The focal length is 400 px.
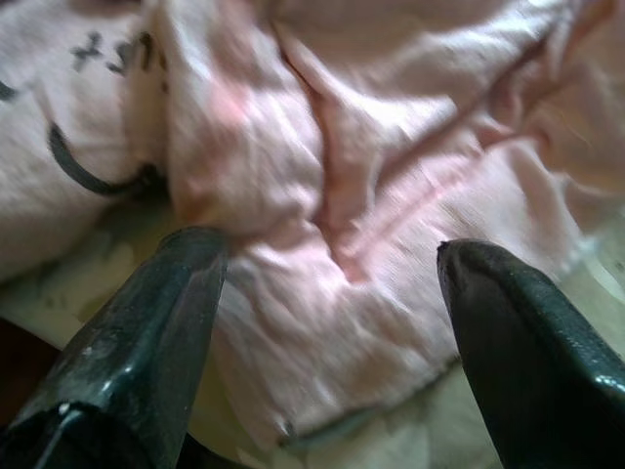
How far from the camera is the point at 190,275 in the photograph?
0.073m

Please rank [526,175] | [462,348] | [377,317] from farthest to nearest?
1. [526,175]
2. [377,317]
3. [462,348]

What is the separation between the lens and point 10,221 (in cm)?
11.0

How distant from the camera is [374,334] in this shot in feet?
0.371

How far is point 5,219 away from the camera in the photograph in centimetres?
10.9

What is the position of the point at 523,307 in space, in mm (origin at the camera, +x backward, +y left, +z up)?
(-66, -37, -13)

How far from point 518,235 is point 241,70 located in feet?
0.339

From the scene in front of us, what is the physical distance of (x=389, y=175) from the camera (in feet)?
0.412

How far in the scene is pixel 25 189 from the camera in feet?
0.357

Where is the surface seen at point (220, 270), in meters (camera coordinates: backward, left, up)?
(-0.097, 0.022, -0.010)

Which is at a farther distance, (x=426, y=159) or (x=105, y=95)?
(x=426, y=159)

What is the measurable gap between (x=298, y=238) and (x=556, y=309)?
63 millimetres

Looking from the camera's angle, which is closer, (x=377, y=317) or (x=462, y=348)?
(x=462, y=348)

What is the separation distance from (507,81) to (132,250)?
0.147 m

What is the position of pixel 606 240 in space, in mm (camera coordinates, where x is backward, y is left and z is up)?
(-149, -116, -4)

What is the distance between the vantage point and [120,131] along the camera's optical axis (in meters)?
0.108

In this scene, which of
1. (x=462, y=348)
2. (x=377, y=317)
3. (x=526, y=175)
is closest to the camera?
(x=462, y=348)

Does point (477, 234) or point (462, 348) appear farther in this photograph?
point (477, 234)

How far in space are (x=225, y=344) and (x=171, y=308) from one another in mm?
50

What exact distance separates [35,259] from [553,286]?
0.138 metres

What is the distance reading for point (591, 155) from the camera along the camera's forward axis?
0.133 meters

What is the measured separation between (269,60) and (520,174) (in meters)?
0.095

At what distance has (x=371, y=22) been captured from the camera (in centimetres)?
10.9
